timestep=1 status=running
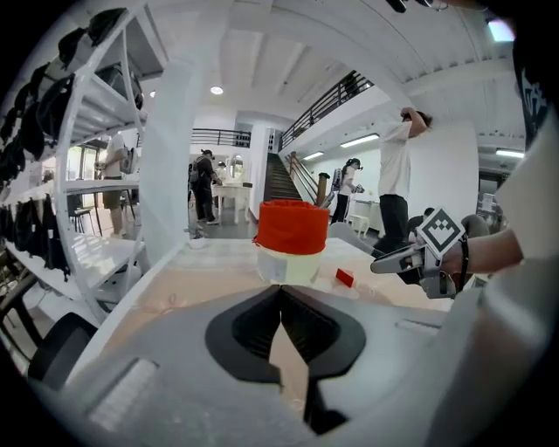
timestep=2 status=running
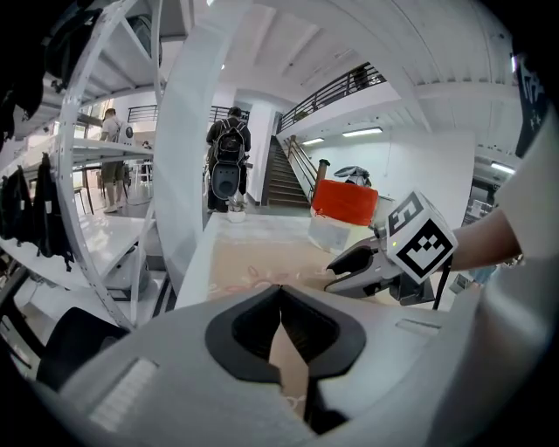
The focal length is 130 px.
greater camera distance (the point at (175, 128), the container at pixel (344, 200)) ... point at (175, 128)
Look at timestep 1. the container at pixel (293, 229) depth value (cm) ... 26
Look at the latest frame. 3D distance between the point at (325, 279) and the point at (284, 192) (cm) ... 344
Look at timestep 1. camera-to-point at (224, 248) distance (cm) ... 47
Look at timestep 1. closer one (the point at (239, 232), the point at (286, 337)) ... point at (286, 337)
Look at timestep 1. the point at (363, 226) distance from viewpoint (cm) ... 309
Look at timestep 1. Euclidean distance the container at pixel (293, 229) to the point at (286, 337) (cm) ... 20
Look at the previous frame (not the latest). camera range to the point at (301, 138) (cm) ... 403
